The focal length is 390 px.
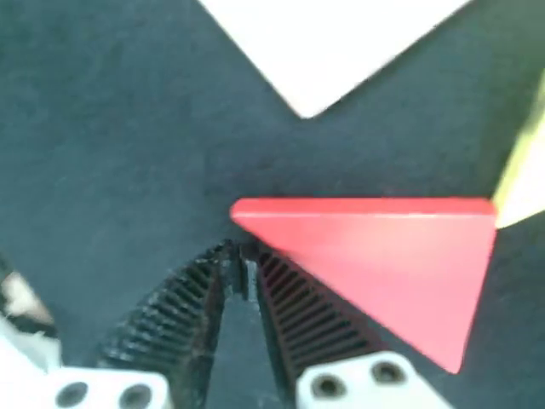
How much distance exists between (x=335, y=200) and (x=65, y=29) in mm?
87

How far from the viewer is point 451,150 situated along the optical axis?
0.101 m

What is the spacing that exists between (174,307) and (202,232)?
3.7 centimetres

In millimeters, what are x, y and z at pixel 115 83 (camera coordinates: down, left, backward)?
(-32, 42, -108)

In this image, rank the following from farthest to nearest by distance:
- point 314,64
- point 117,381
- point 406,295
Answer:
point 406,295, point 314,64, point 117,381

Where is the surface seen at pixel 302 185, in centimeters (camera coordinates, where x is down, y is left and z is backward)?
(-0.4, -1.1, -11.5)

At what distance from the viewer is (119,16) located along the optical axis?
9.7 cm

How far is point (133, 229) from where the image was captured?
0.136 m

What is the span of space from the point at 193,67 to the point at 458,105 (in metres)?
0.067

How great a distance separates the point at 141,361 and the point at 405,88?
8.8 centimetres

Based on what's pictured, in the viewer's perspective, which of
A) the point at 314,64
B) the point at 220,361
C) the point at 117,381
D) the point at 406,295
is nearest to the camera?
the point at 117,381

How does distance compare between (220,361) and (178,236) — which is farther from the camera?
(220,361)

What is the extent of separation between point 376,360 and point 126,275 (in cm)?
10.2

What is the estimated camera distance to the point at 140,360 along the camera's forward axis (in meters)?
0.084

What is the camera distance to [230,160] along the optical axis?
113mm

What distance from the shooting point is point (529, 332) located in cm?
13.0

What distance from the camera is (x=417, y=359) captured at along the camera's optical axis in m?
0.145

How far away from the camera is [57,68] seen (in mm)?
108

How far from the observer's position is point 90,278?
0.152 m

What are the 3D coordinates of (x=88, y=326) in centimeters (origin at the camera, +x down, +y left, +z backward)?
(5.6, 7.8, -16.9)

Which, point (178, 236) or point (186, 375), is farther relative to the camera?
point (178, 236)

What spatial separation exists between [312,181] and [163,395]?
67 millimetres
